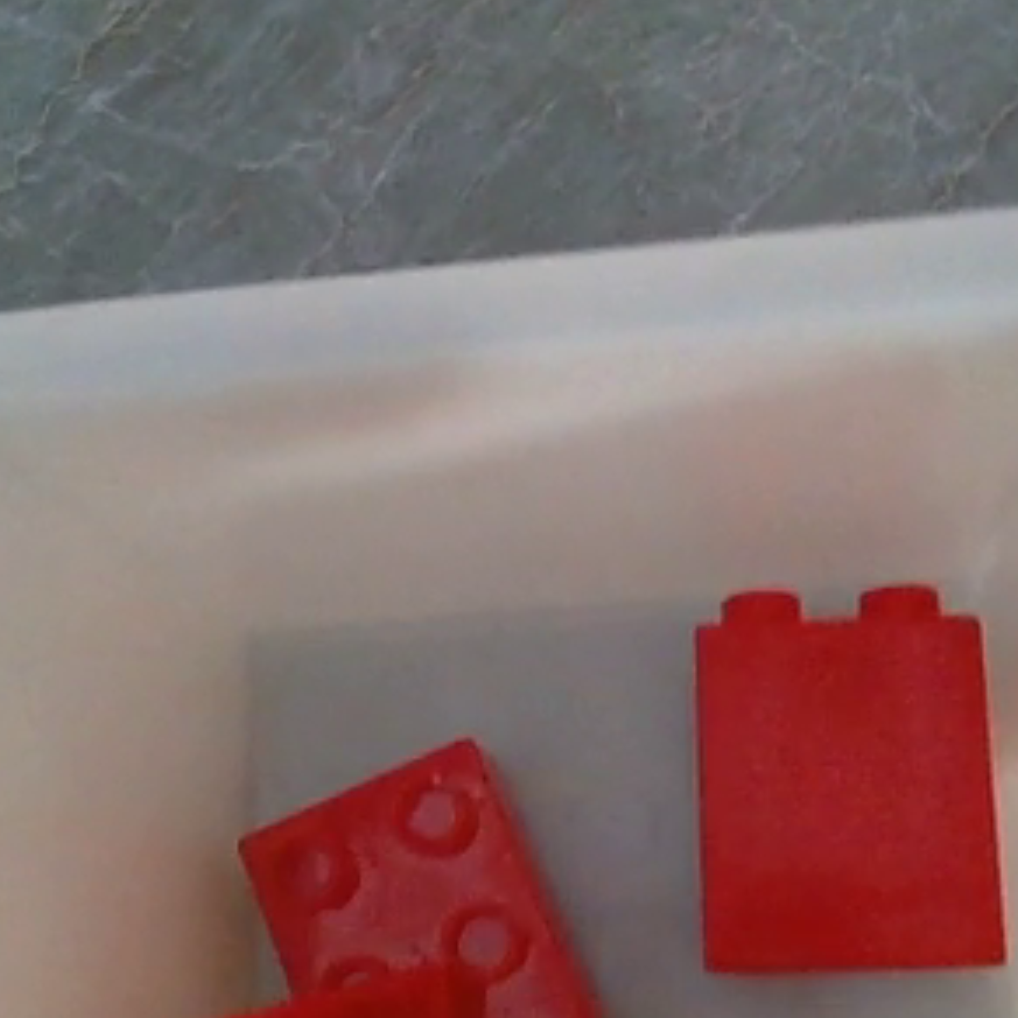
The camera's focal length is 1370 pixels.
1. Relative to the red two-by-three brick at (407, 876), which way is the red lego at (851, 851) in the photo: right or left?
right
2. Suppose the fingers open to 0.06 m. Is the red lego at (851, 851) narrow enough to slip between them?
yes
